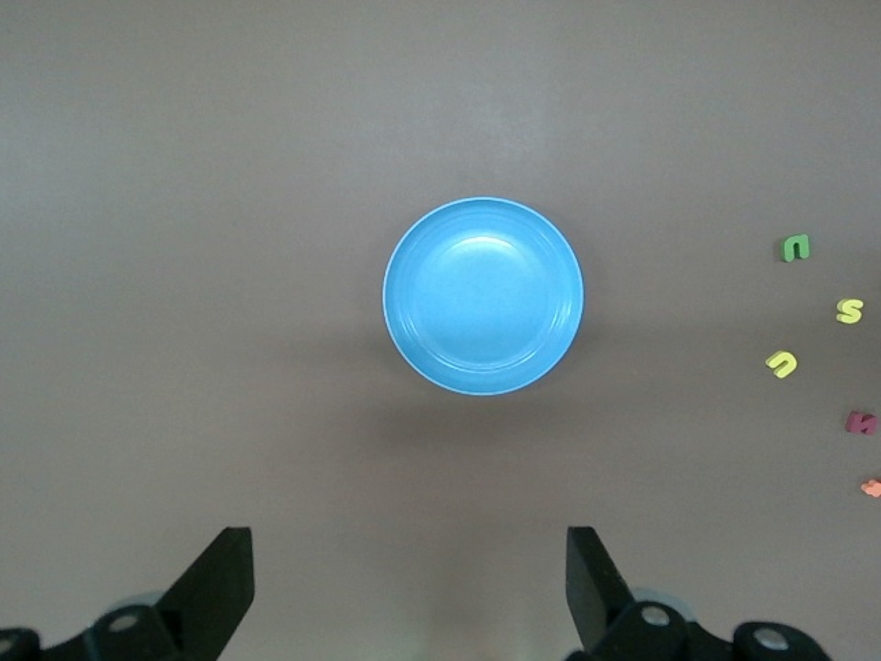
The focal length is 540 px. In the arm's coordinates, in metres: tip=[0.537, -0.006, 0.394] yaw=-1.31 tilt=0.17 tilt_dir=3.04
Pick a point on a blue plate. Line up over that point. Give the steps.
Blue plate: at (481, 298)
Going straight down, the gripper lands at: (457, 304)
Error right in the image ≈ 0.024 m
Error up in the image ≈ 0.006 m
Image right, in the arm's axes = (cos(yaw), sin(yaw)) = (cos(-1.31), sin(-1.31)) = (0.258, -0.966)
Image up, in the arm's axes = (-sin(yaw), cos(yaw)) = (0.966, 0.258)
Move = error right × image right + error up × image up = 0.024 × (0.258, -0.966) + 0.006 × (0.966, 0.258) = (0.012, -0.022) m
New position = tip + move = (0.537, -0.006) + (0.012, -0.022) = (0.549, -0.028) m
Distance to move = √(0.012² + (-0.022)²) = 0.025 m
Lined up before moving (within 0.02 m)? 0.025 ≥ 0.02, so no
